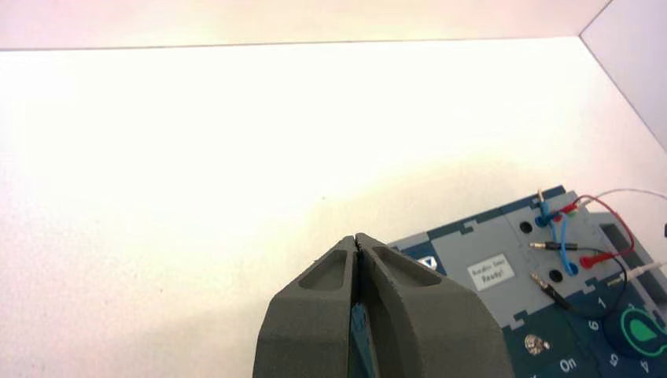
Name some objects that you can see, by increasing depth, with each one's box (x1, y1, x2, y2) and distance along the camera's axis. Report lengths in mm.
1. gray electronic task board: [392, 195, 667, 378], 352 mm
2. red cable: [558, 195, 635, 269], 361 mm
3. blue cable: [536, 201, 558, 243], 381 mm

